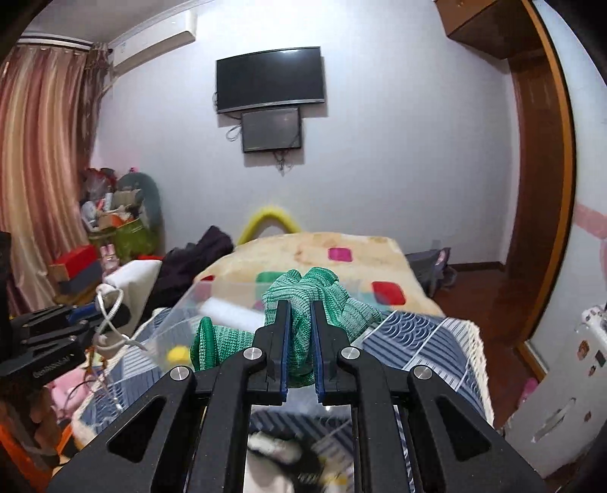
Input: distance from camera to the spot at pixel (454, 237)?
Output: roughly 160.2 centimeters
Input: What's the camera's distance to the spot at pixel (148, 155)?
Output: roughly 149.9 centimeters
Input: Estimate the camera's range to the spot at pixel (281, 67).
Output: roughly 117.2 centimeters
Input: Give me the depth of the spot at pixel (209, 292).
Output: roughly 35.5 centimeters
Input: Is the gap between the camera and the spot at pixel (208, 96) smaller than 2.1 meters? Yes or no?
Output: yes
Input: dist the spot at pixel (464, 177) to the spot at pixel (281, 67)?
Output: roughly 153.5 centimeters
